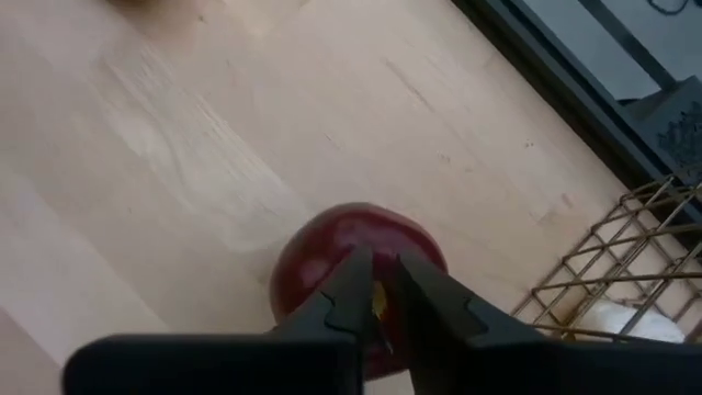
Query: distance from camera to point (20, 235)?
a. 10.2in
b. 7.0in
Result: b
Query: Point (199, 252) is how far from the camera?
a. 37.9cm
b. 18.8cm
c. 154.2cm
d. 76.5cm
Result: b
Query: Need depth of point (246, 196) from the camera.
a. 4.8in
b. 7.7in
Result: b
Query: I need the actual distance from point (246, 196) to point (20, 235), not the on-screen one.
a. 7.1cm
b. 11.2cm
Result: b
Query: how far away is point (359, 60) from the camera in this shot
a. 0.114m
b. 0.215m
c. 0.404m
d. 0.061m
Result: b
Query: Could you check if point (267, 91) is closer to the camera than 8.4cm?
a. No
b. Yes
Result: a
